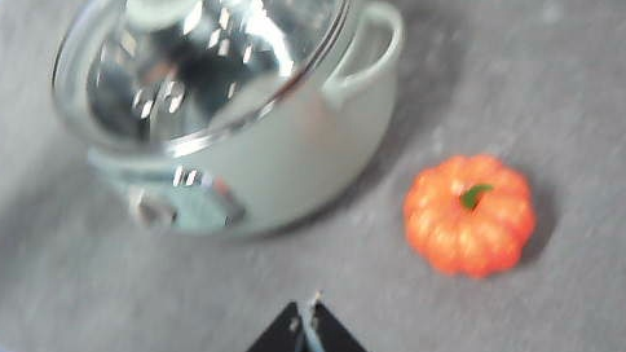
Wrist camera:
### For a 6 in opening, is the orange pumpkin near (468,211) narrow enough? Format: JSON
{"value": true}

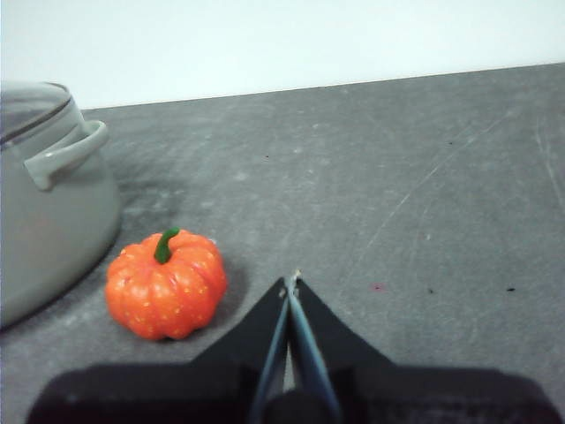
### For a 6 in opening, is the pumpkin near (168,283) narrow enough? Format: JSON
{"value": true}

